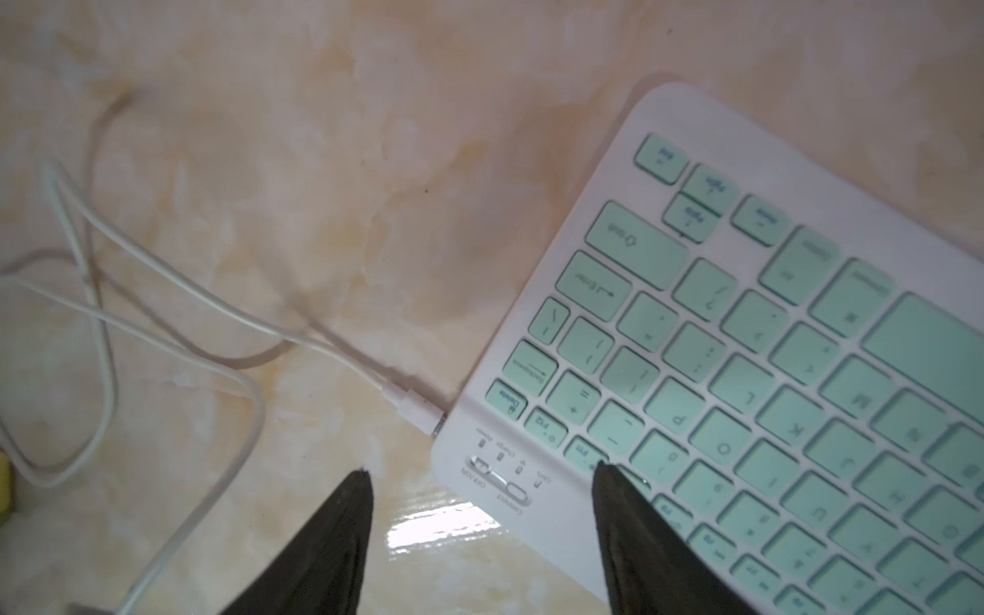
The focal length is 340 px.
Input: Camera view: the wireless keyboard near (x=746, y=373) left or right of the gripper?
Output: right
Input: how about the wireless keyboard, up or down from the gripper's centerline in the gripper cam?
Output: up
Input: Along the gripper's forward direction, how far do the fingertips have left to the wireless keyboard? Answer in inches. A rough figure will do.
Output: 1 inch
